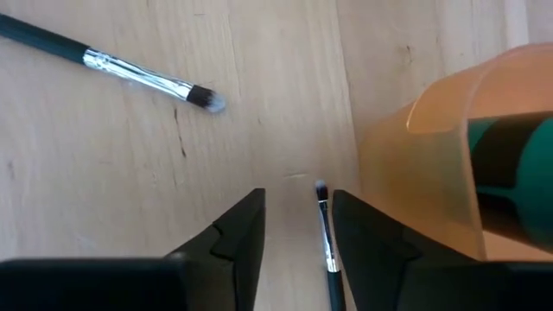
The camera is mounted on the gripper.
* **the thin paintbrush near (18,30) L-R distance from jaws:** Left 9 centimeters
